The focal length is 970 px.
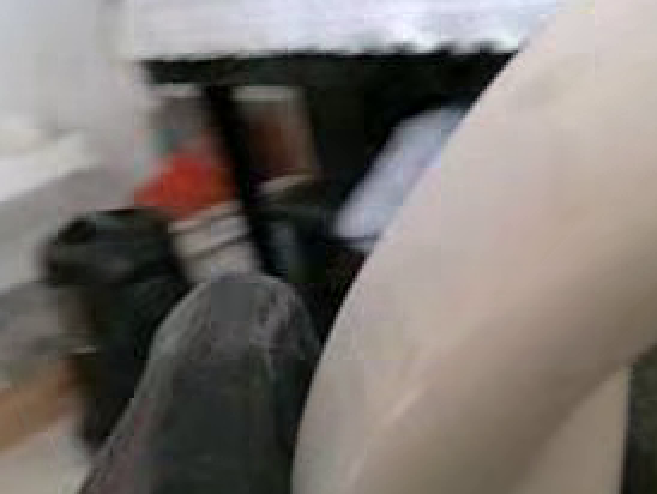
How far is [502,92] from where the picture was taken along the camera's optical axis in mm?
69

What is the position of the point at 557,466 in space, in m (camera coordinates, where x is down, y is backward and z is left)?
(0.014, -0.059, -0.014)

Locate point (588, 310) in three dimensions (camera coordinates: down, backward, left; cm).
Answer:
(0.4, -6.2, -1.7)

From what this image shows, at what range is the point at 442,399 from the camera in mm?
60

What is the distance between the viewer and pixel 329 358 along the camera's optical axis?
6.4cm

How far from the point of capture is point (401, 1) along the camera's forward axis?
994 millimetres

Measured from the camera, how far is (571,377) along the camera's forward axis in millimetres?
62

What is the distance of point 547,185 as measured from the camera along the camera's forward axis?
0.063 metres

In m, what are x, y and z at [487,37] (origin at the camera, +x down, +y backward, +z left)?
(-0.197, -0.930, -0.151)

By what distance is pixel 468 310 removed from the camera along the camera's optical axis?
0.063m

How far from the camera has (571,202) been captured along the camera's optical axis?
0.204ft

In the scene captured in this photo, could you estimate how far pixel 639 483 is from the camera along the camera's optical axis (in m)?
0.062
